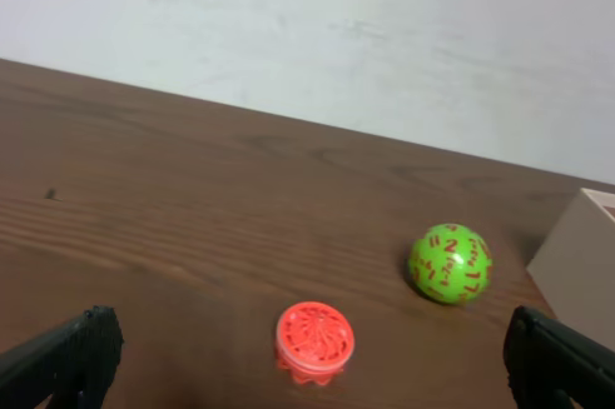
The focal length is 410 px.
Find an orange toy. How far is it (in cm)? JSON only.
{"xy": [312, 332], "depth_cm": 26.8}
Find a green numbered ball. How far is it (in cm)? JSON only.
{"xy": [449, 259], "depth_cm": 31.7}
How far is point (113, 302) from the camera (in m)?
0.281
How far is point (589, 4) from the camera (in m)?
0.513
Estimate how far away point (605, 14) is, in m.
0.520
